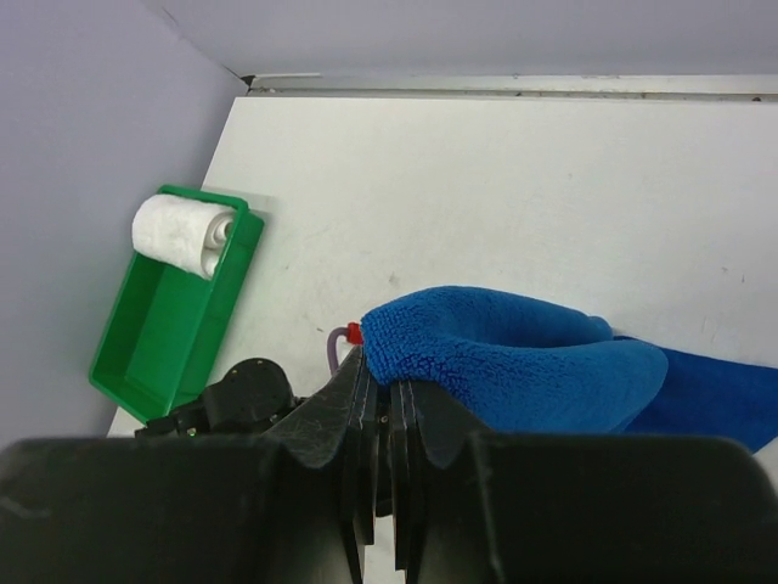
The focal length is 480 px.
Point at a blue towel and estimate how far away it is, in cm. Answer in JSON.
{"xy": [523, 366], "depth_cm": 13.8}
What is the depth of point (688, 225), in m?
0.457
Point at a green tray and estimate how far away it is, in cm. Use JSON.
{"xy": [159, 342], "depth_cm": 83.2}
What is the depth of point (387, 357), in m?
0.118
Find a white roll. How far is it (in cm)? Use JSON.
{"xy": [184, 235], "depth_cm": 73.0}
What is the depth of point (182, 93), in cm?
83.7
